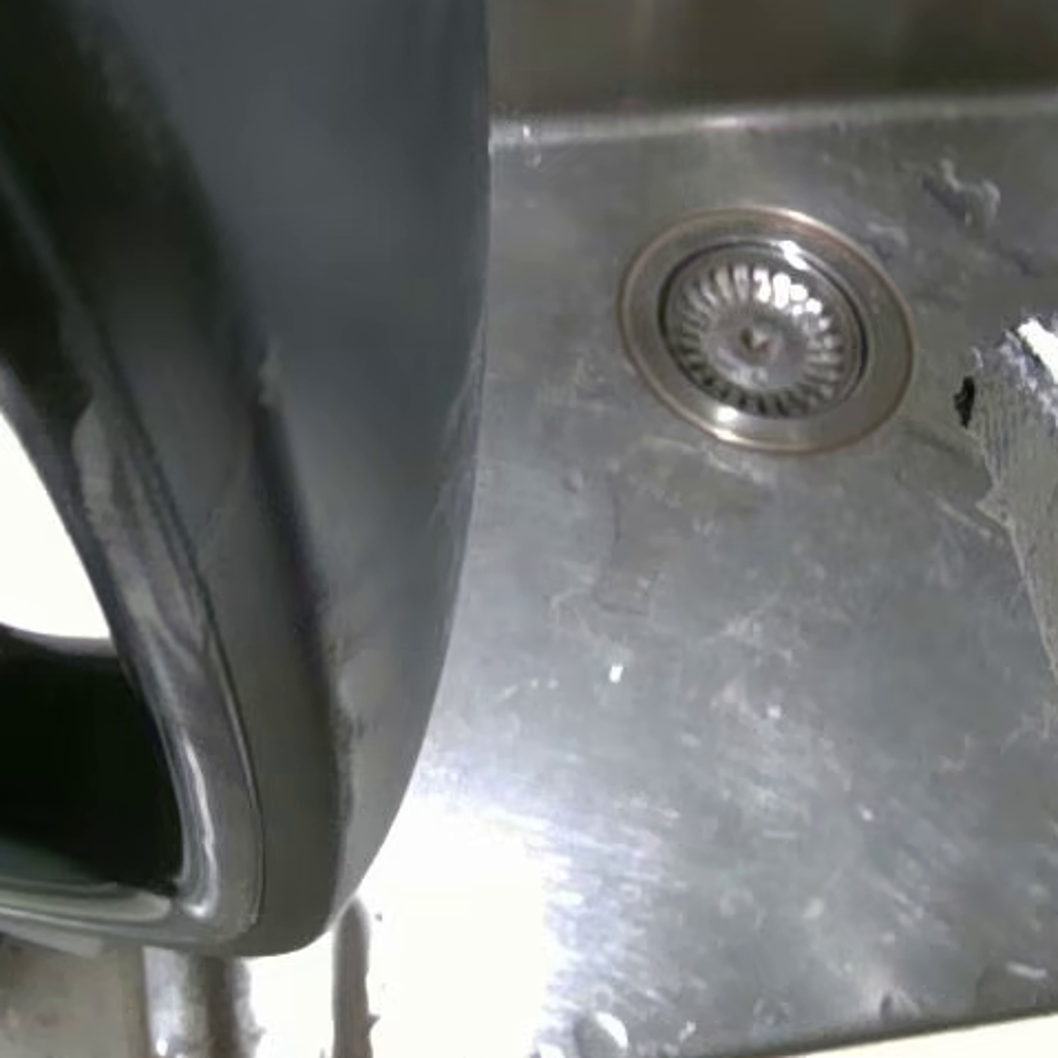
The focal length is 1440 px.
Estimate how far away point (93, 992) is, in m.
0.435
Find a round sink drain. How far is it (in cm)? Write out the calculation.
Pixel: (765, 323)
Opposite edges: (623, 331), (908, 331)
Apparent size = 908 - 623 = 285 px
Physical size ≈ 11.8 cm
Depth = focal length · physical size / apparent size = 1440 · 11.8 / 285 = 59.6 cm
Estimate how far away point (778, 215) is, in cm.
60.0
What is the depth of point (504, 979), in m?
0.451
